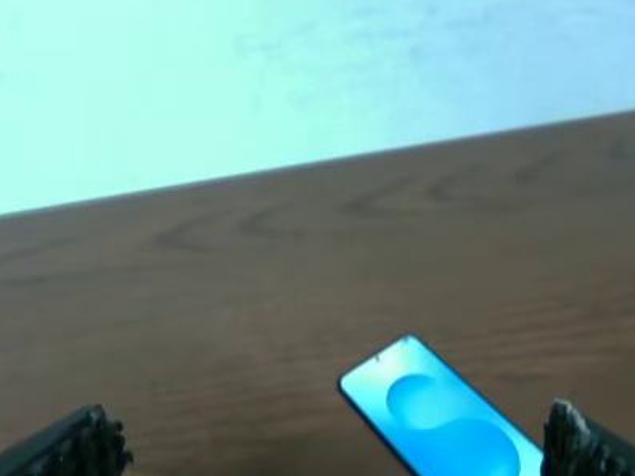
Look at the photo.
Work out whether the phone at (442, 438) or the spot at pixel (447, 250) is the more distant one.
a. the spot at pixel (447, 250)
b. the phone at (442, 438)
a.
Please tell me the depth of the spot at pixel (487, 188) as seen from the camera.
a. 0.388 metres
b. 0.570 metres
b.
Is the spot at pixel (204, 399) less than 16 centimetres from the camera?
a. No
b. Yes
a.
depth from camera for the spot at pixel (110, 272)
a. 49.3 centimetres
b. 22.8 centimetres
a.
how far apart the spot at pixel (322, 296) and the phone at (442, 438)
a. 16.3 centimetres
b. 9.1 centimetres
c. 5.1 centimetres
a.
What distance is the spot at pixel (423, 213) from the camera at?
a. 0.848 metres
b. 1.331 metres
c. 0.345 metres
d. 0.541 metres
d.
